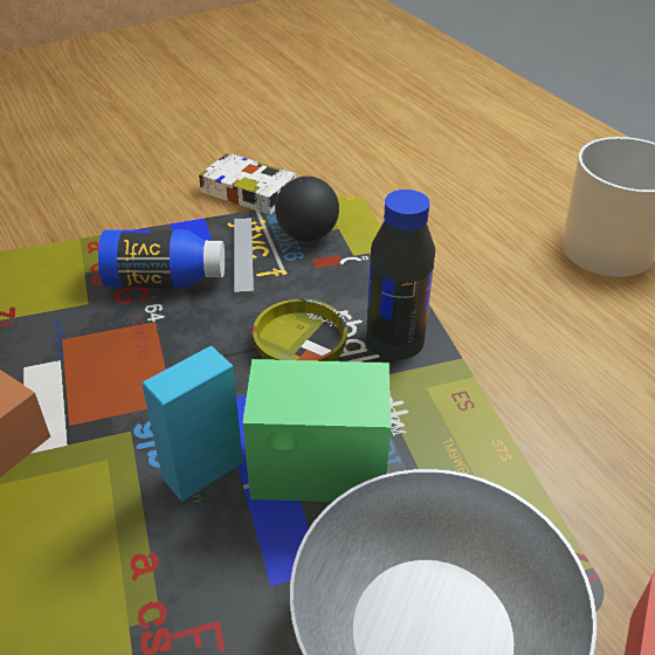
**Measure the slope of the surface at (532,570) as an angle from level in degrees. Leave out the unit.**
45

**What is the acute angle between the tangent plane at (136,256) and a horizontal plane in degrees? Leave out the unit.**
49

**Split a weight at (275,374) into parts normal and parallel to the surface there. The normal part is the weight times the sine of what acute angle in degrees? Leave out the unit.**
90

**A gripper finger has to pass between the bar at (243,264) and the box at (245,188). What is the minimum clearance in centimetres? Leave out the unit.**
2.0

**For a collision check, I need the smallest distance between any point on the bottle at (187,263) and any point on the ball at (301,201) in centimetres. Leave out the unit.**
5.7

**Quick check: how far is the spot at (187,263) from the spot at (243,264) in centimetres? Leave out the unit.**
5.9

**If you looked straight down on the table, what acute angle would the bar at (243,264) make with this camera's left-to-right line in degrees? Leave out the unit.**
85

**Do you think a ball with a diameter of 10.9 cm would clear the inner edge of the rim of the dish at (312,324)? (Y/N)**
N

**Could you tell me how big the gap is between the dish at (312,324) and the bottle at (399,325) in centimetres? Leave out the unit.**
1.5

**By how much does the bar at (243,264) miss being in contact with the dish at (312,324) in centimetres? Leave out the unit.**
3.3

